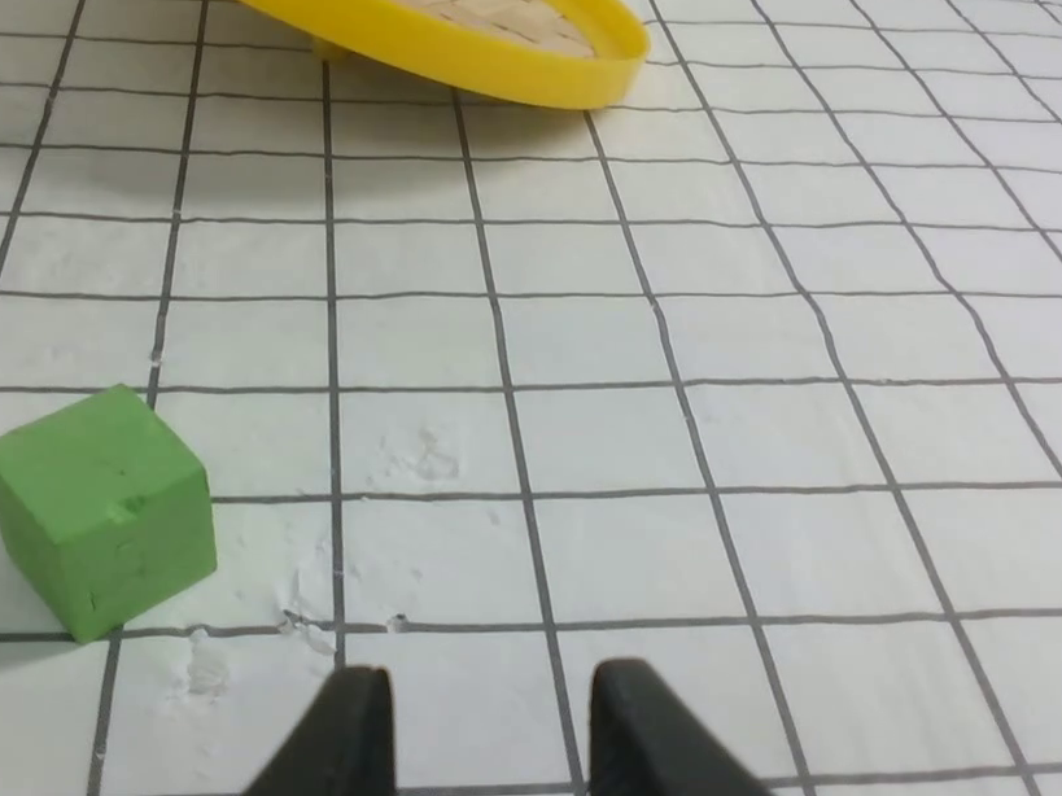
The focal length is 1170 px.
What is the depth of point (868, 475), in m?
0.31
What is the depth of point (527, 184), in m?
0.40
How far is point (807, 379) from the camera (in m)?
0.34
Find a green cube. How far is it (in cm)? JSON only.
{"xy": [97, 485], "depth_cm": 23.6}
